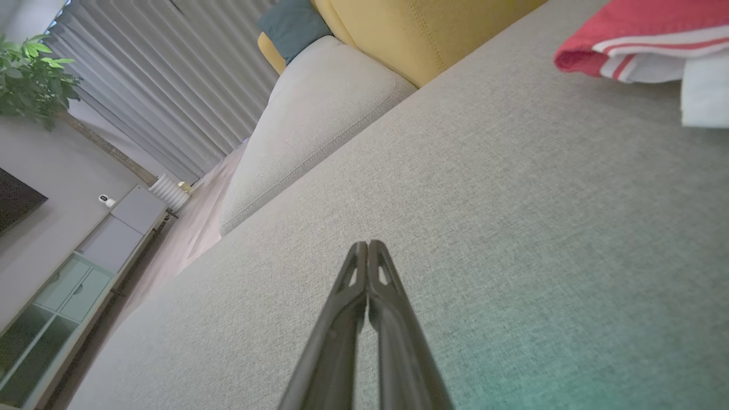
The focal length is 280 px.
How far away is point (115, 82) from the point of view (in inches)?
117.34

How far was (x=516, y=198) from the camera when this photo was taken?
15.8 centimetres

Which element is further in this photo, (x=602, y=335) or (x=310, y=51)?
(x=310, y=51)

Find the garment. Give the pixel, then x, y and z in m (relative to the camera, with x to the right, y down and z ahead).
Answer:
[638,28], at (0.134, -0.098, 0.129)

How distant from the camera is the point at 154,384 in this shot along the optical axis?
26.2cm

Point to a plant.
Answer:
[35, 79]

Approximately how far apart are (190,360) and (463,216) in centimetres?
26.2

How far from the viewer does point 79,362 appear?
171.5cm

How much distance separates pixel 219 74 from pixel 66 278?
2.509 meters

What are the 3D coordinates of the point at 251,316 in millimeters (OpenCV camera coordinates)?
(-94, 74, 233)

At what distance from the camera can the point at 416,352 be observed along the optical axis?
0.201 feet

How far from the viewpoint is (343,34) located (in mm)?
1506

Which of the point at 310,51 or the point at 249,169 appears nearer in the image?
the point at 249,169

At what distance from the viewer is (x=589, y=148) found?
15.1 cm

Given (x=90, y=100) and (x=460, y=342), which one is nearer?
(x=460, y=342)

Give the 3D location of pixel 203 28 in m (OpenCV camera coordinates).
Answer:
(-1.696, -2.095, 2.874)

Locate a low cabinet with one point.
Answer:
[68,268]

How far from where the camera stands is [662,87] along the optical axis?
0.147 meters

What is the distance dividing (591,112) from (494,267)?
0.117 metres

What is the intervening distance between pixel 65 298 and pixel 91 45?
2704 millimetres
